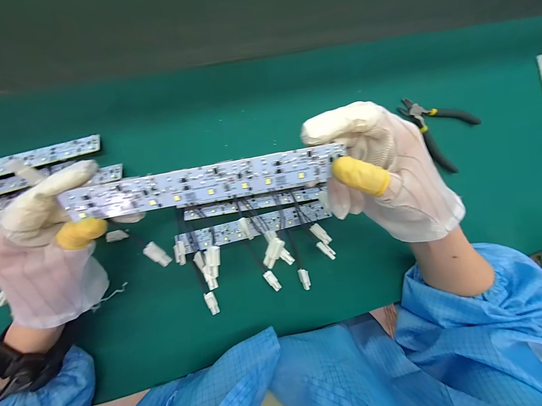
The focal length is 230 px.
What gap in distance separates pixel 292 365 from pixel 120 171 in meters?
0.275

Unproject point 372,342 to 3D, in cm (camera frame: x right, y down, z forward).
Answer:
(14.3, 19.5, 32.2)

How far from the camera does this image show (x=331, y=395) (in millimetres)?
185

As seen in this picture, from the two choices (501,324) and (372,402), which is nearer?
(372,402)

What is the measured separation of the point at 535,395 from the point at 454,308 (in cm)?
8.3

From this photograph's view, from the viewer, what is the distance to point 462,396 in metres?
0.202

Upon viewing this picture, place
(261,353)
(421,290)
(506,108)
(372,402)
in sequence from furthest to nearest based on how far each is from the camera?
(506,108)
(421,290)
(261,353)
(372,402)

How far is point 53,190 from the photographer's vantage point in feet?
0.474

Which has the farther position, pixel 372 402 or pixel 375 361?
pixel 375 361

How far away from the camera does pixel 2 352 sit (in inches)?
7.21

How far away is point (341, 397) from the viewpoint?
0.593 ft

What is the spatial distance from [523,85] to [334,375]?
70.0 cm

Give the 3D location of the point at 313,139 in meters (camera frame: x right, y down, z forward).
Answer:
(0.028, -0.042, 0.152)

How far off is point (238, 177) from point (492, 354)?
0.933 feet

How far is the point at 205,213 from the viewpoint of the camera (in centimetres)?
26.9

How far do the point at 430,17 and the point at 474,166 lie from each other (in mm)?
498

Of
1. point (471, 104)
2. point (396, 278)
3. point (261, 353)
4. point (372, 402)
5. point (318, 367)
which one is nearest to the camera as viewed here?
point (372, 402)

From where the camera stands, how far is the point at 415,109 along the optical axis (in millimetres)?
327

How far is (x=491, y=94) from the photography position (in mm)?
565

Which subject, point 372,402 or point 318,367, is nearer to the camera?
point 372,402

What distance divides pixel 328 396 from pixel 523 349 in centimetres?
22.7

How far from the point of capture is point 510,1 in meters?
0.573

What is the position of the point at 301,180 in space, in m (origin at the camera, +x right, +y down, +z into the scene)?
(0.022, -0.016, 0.165)
